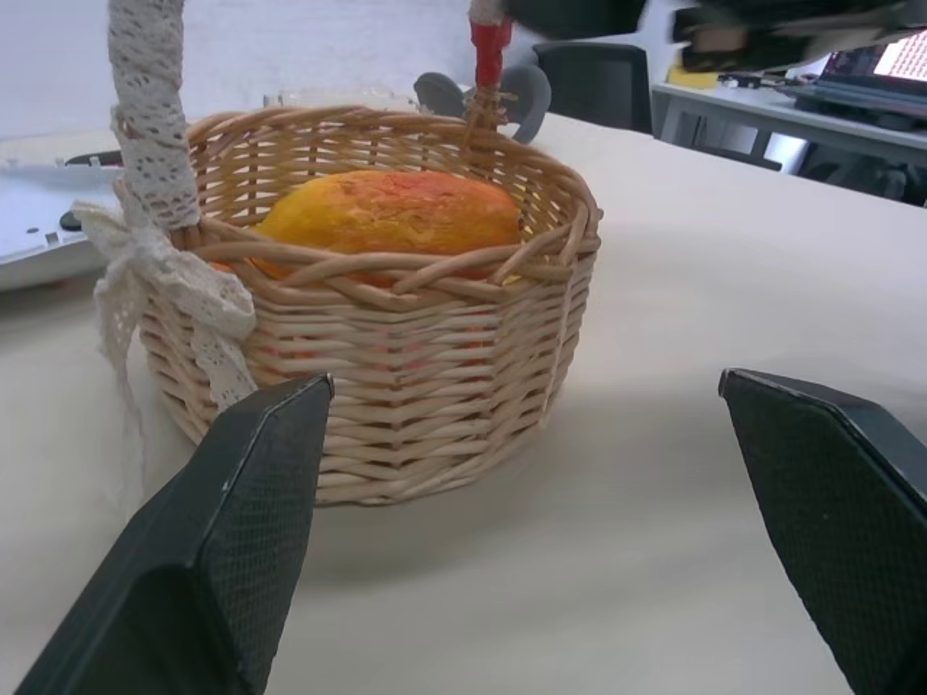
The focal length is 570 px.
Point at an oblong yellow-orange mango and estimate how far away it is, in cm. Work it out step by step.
Pixel: (388, 216)
Endpoints: (272, 208), (519, 215)
Apparent size = sqrt((519 - 272)^2 + (215 - 208)^2) = 247 px
Physical size: about 11.1 cm
Depth = focal length * physical size / apparent size = 570 * 11.1 / 247 = 25.6 cm
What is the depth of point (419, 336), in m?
0.17
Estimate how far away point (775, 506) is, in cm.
8.5
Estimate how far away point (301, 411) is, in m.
0.09
